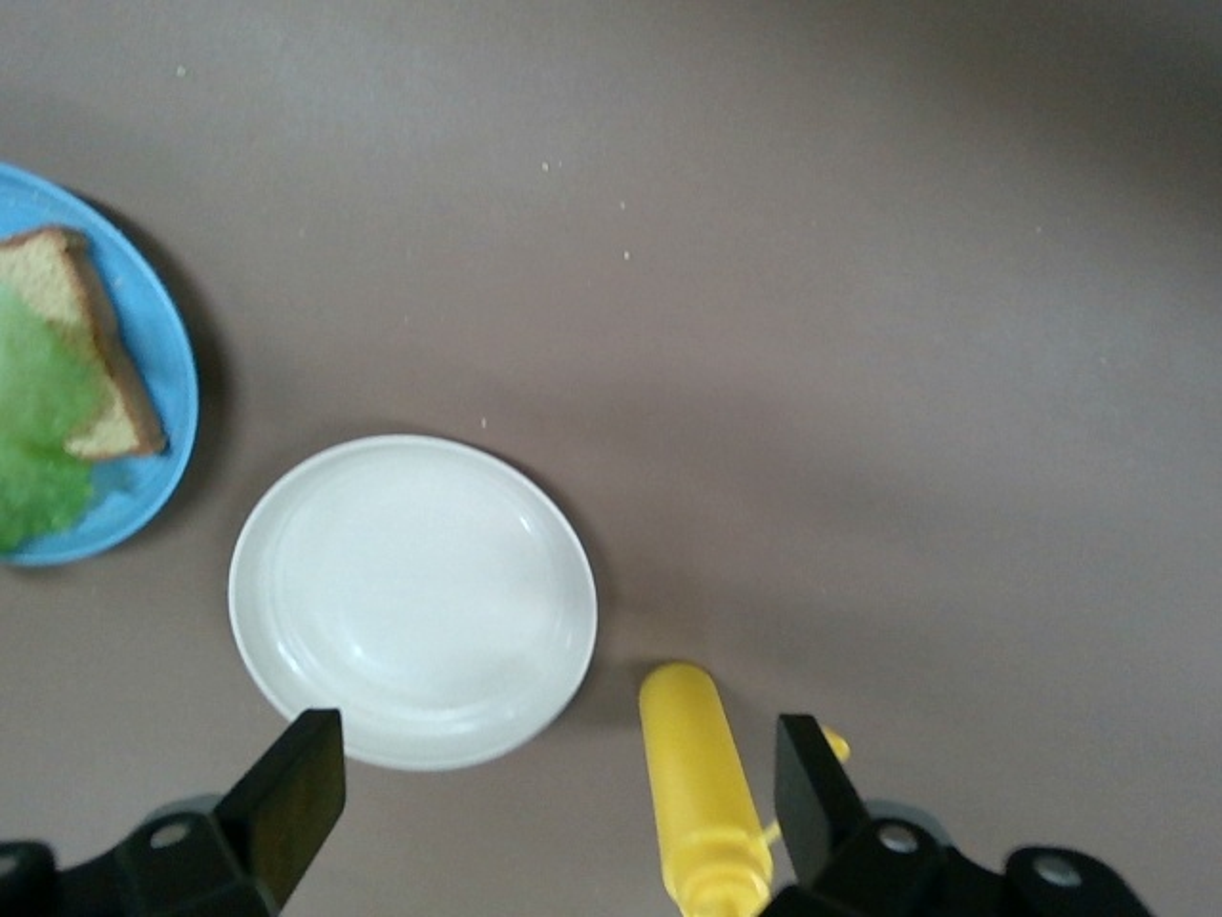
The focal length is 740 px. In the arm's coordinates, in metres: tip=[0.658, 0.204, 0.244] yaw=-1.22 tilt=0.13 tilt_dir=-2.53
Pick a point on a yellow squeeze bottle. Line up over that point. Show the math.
Yellow squeeze bottle: pixel (711, 835)
Where the gripper would land: (575, 460)
Gap right in the image ~ 0.057 m
Gap up in the image ~ -0.135 m
Image right, in the arm's axes = (cos(yaw), sin(yaw)) = (cos(-1.22), sin(-1.22)) = (0.344, -0.939)
Image up, in the arm's axes = (-sin(yaw), cos(yaw)) = (0.939, 0.344)
Move = gap right * image right + gap up * image up = 0.057 * (0.344, -0.939) + (-0.135) * (0.939, 0.344) = (-0.107, -0.100) m
Target = tip + move = (0.658, 0.204) + (-0.107, -0.100) = (0.551, 0.104) m
Distance to move = sqrt((-0.107)**2 + (-0.100)**2) = 0.146 m
Lined up before the move (within 0.02 m)? 0.146 >= 0.02, so no
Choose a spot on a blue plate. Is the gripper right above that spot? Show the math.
Blue plate: pixel (134, 488)
Where the gripper would land: (575, 460)
Gap right in the image ~ -0.232 m
Gap up in the image ~ -0.008 m
Image right, in the arm's axes = (cos(yaw), sin(yaw)) = (cos(-1.22), sin(-1.22)) = (0.344, -0.939)
Image up, in the arm's axes = (-sin(yaw), cos(yaw)) = (0.939, 0.344)
Move = gap right * image right + gap up * image up = -0.232 * (0.344, -0.939) + (-0.008) * (0.939, 0.344) = (-0.087, 0.215) m
Target = tip + move = (0.658, 0.204) + (-0.087, 0.215) = (0.571, 0.419) m
Distance to move = sqrt((-0.087)**2 + 0.215**2) = 0.232 m
Lined up (within 0.02 m)? 0.232 >= 0.02, so no
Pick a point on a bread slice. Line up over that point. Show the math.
Bread slice: pixel (48, 272)
Where the gripper would land: (575, 460)
Gap right in the image ~ -0.248 m
Gap up in the image ~ 0.102 m
Image right, in the arm's axes = (cos(yaw), sin(yaw)) = (cos(-1.22), sin(-1.22)) = (0.344, -0.939)
Image up, in the arm's axes = (-sin(yaw), cos(yaw)) = (0.939, 0.344)
Move = gap right * image right + gap up * image up = -0.248 * (0.344, -0.939) + 0.102 * (0.939, 0.344) = (0.010, 0.268) m
Target = tip + move = (0.658, 0.204) + (0.010, 0.268) = (0.668, 0.472) m
Distance to move = sqrt(0.010**2 + 0.268**2) = 0.268 m
Lined up before the move (within 0.02 m)? 0.268 >= 0.02, so no
